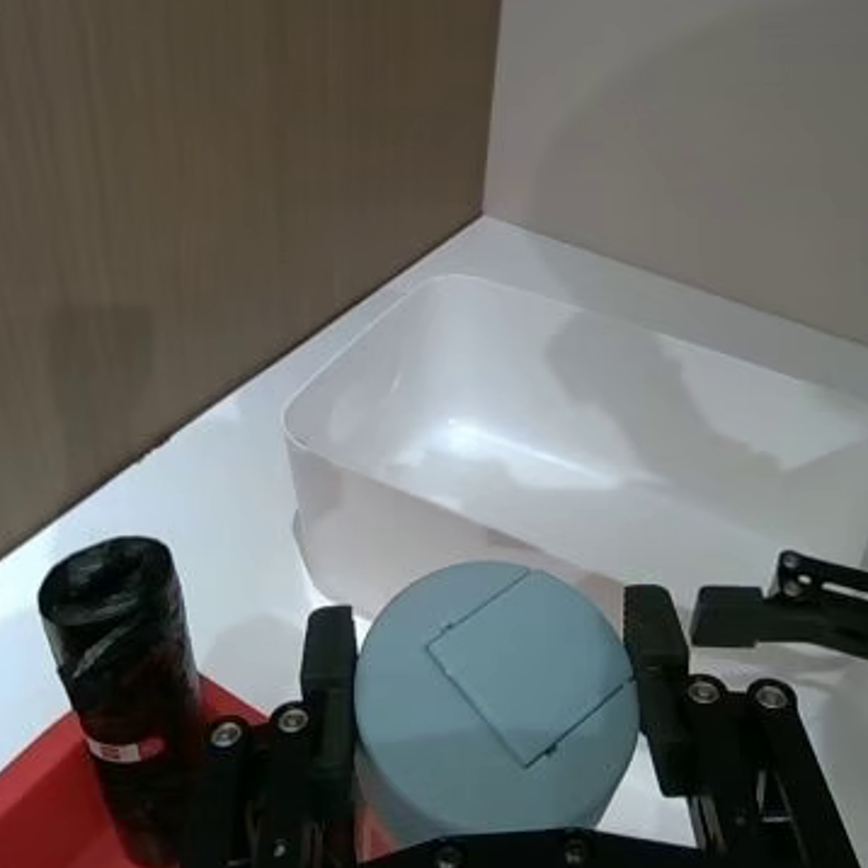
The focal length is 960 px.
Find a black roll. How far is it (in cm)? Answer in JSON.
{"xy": [112, 607], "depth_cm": 33.1}
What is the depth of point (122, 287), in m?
0.567
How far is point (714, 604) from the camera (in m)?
0.266
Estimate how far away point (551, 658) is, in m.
0.171
